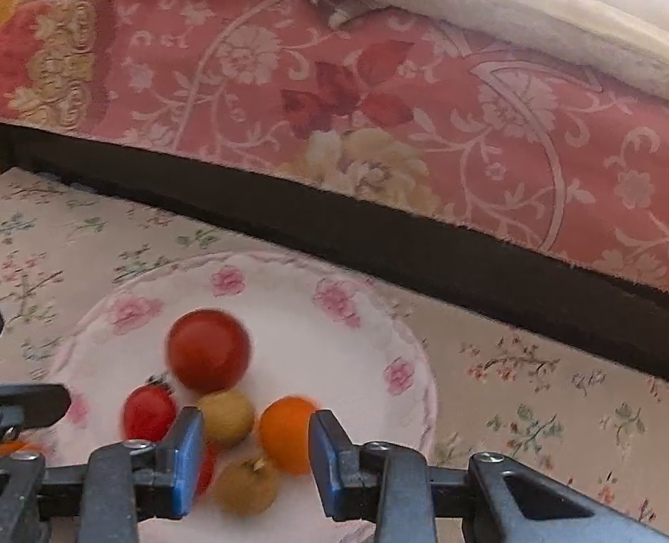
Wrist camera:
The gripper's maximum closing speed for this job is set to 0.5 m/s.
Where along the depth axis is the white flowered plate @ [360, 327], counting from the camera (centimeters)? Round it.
27
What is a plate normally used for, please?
Holding or serving food.
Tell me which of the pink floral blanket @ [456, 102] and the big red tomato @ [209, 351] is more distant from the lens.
pink floral blanket
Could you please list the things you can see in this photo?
I can see a plate with pink flowers, several small round red, orange and brownish-yellow items on it, floral fabrics and dark gripper fingers.
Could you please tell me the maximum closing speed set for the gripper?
The maximum closing speed is set to 0.5 m/s.
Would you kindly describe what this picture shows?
A dark gripper with blue-edged fingers reaches over a white flowered plate holding small round red, orange and brownish-yellow items, with a pink floral fabric behind it.
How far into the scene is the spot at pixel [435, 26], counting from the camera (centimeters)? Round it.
26
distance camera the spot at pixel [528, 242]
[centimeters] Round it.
28
